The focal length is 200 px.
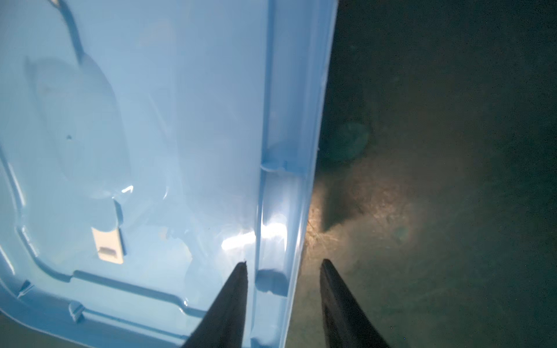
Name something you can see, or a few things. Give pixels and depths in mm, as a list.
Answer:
- blue lid (180, 120): 90 mm

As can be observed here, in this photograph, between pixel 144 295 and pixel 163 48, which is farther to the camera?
pixel 144 295

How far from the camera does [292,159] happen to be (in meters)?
0.089

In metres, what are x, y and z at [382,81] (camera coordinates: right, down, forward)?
(0.041, -0.029, 0.078)

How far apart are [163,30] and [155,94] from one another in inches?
0.97

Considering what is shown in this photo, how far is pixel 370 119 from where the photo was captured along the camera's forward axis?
0.084 m

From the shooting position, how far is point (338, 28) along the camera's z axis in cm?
7.4

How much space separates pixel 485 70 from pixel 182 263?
17.5cm

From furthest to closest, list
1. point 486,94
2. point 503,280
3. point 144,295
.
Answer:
point 144,295
point 503,280
point 486,94

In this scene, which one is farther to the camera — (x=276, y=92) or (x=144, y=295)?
(x=144, y=295)

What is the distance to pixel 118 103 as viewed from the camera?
0.092 meters

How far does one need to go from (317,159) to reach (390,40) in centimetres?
5.2

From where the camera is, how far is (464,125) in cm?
7.9

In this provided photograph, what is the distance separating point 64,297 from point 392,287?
0.252 m

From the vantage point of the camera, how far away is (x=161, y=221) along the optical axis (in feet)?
0.376

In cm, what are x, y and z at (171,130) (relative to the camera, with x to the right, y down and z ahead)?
(-5.1, -1.3, 9.3)

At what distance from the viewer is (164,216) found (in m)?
0.113

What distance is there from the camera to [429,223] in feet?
0.316
